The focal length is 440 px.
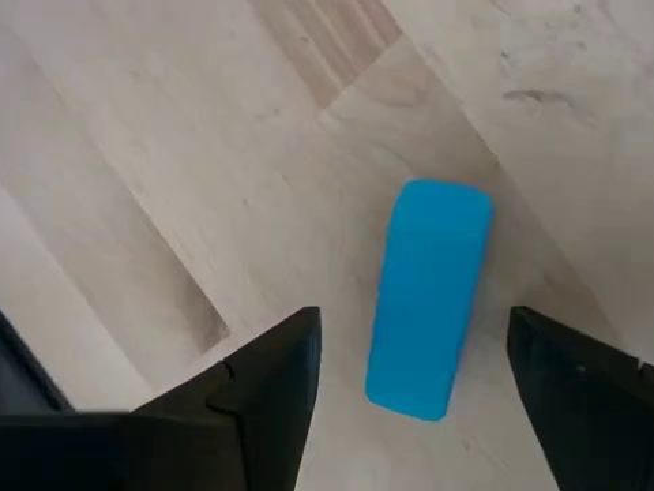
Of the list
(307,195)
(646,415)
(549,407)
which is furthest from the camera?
(307,195)

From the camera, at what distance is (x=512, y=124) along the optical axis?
0.279 feet

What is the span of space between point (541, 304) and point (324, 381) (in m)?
0.059

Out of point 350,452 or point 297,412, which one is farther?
point 350,452

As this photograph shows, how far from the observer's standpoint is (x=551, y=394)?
8.1 cm

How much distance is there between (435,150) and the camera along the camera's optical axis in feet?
0.305

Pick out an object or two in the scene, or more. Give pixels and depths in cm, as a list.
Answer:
- blue eraser (429,296): 9.6 cm

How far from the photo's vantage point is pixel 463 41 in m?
0.085

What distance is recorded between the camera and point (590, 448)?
0.068m

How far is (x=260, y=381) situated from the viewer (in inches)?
2.72

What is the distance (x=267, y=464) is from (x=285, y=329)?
0.090 ft

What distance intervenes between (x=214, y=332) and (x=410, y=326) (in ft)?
0.196

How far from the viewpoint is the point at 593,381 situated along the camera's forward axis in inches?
2.65

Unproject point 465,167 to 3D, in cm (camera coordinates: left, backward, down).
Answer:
(-2.9, -9.1, -1.7)

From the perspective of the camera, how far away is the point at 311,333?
9.3cm

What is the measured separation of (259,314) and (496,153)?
0.073 meters

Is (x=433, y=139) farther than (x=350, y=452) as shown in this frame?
No

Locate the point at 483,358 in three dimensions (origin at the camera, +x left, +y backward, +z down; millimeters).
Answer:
(-37, -101, 26)
